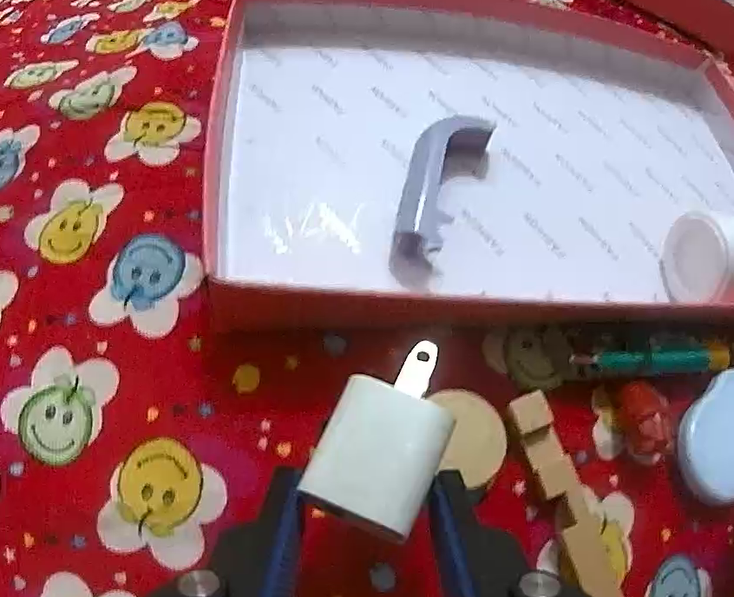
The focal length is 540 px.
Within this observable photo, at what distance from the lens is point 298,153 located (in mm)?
202

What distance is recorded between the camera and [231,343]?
165mm

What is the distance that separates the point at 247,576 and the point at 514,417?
101 mm

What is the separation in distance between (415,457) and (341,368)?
0.06 m

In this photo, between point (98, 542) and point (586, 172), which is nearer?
point (98, 542)

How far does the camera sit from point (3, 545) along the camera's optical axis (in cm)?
11.9

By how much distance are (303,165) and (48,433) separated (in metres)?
0.13

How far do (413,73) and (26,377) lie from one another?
209mm

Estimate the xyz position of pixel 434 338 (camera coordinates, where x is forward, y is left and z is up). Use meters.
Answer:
(0.174, -0.022, -0.013)

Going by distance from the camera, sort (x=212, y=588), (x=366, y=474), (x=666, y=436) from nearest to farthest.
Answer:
(x=212, y=588) < (x=366, y=474) < (x=666, y=436)

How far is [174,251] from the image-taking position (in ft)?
0.58

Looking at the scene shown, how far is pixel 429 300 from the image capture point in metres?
0.14

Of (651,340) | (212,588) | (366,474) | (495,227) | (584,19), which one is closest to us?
(212,588)

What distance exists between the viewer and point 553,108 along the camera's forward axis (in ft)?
0.80

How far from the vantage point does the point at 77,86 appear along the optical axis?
0.21m

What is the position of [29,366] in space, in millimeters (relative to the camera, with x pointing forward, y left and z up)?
(149, 111, -20)

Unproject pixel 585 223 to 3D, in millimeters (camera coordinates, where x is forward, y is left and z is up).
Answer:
(207, -90, 33)

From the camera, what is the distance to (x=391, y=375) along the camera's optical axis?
0.17 meters

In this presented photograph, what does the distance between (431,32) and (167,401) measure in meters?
0.22

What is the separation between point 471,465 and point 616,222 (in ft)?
0.43

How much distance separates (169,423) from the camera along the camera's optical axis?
0.15 metres

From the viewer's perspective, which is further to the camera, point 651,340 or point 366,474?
point 651,340

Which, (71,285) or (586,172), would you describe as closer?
(71,285)
